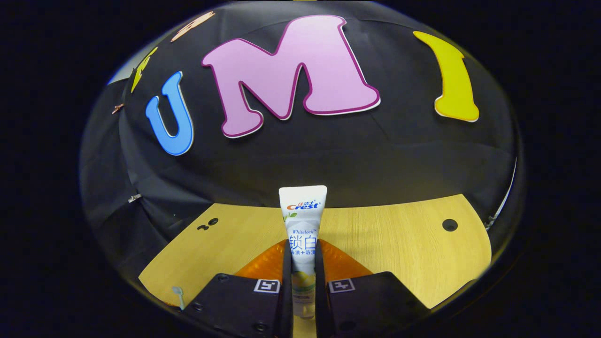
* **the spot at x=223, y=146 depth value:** 36.8 centimeters
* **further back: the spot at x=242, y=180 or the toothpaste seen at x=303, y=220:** the spot at x=242, y=180
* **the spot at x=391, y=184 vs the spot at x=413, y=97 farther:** the spot at x=391, y=184
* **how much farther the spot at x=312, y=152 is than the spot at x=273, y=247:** 21.1 centimeters
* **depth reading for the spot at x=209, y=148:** 38.4 centimeters
